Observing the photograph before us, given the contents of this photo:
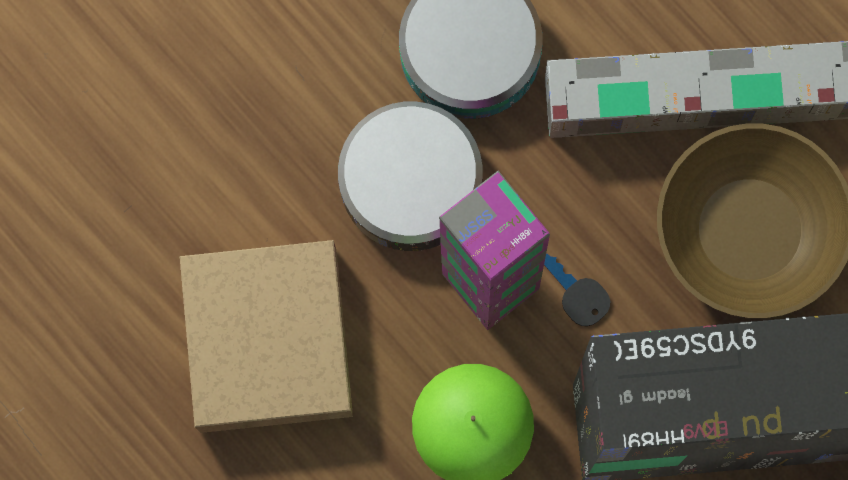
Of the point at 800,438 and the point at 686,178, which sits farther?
the point at 686,178

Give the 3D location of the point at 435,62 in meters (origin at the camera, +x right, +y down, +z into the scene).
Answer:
(0.007, -0.105, 1.462)

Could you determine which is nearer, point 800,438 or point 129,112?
point 800,438

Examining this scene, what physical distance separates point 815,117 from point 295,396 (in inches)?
13.81

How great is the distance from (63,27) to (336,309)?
248 millimetres

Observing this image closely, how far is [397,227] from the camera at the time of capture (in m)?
1.446

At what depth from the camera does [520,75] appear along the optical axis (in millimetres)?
1460

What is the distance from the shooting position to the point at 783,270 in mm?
1468

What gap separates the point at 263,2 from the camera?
150.6 cm

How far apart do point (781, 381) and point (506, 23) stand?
32.5 centimetres

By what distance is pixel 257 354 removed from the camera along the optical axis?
143.4 centimetres

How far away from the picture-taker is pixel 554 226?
4.855 ft

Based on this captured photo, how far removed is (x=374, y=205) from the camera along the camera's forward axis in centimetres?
144.8

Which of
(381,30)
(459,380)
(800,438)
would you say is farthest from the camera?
(381,30)

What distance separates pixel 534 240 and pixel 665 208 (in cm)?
18.7

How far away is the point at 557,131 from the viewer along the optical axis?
1.471 m

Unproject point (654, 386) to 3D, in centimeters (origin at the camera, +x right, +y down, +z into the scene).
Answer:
(11.6, 7.3, 124.4)
